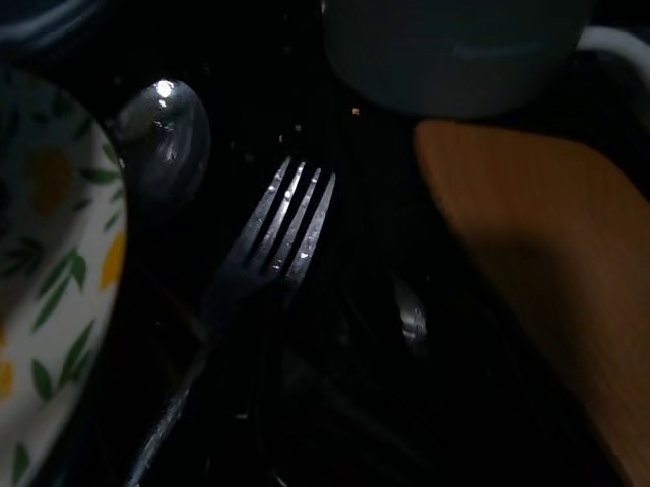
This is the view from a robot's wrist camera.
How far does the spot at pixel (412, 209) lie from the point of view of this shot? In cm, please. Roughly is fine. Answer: 14 cm
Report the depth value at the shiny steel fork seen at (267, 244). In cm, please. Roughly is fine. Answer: 13 cm
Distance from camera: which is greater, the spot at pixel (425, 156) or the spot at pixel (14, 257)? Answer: The spot at pixel (425, 156)
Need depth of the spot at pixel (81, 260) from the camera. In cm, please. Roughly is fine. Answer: 10 cm
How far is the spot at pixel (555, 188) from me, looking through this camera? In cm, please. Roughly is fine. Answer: 14 cm
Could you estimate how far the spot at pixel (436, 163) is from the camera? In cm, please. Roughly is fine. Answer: 15 cm
